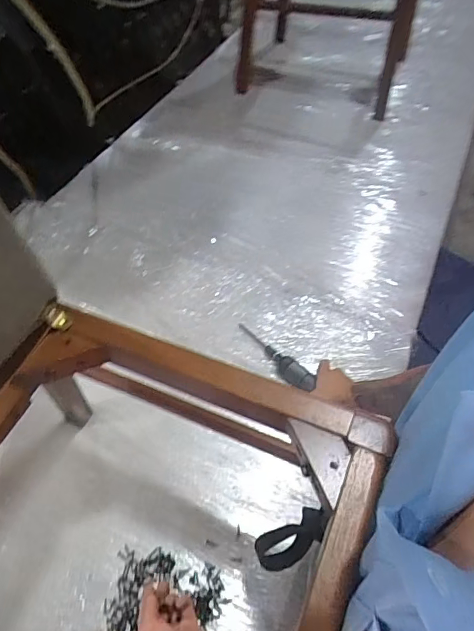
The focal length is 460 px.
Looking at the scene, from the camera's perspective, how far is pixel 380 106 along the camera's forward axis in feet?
4.764

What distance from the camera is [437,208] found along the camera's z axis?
1.223 metres

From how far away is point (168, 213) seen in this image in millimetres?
1200

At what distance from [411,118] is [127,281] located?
1068 mm

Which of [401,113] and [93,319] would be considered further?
[401,113]

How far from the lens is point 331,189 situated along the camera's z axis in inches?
49.54

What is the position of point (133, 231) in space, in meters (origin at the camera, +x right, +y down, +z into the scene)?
(-0.257, -0.209, 1.141)

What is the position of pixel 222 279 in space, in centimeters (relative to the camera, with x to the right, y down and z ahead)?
(-3.2, -8.1, 102.2)

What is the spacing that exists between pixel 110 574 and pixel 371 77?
62.91 inches

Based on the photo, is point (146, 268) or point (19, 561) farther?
point (146, 268)

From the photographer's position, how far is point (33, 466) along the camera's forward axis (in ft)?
2.550

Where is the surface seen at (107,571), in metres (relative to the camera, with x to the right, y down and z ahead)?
(-0.197, 0.391, 0.696)

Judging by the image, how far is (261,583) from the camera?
2.261 ft

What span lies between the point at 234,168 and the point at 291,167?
16.3cm

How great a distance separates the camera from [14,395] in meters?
0.435

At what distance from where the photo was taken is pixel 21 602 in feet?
2.211

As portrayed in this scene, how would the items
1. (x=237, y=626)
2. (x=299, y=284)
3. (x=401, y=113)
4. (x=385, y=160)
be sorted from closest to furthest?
(x=237, y=626) < (x=299, y=284) < (x=385, y=160) < (x=401, y=113)

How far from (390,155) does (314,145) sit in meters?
0.222

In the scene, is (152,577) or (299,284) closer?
(152,577)

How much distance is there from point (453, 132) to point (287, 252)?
0.852 meters

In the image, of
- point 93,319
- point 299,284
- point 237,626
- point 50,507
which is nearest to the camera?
point 93,319

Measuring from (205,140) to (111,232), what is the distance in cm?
45.6

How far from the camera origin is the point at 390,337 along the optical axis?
3.094ft
